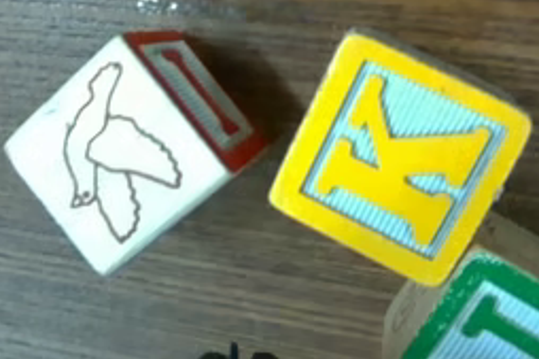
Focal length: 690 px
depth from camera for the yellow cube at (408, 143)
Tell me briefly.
About 10.0 centimetres from the camera.

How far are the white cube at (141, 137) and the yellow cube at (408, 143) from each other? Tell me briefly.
Somewhere around 4.2 centimetres.

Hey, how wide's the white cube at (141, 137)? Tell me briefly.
Just about 3.8 centimetres.

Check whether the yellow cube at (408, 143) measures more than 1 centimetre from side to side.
Yes.

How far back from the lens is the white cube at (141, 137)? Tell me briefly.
11.1 centimetres, roughly.

